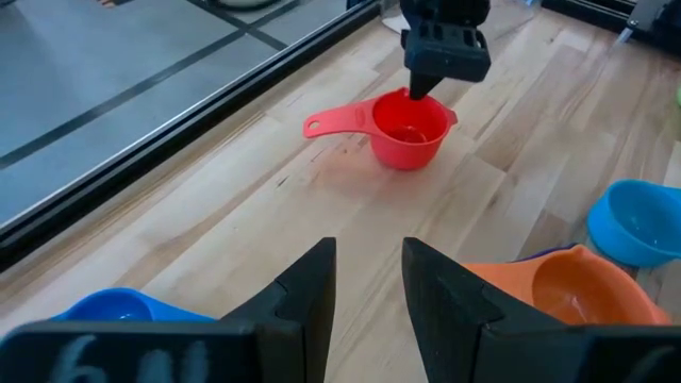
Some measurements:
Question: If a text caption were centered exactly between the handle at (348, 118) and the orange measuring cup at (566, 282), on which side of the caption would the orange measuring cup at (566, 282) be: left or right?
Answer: right

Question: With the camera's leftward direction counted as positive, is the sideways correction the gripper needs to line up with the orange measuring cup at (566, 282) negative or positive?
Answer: negative

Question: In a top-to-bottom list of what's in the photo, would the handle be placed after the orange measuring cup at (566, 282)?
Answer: no

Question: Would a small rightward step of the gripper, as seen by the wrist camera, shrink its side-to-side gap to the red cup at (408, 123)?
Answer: yes

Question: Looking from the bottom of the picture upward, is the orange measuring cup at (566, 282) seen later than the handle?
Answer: no

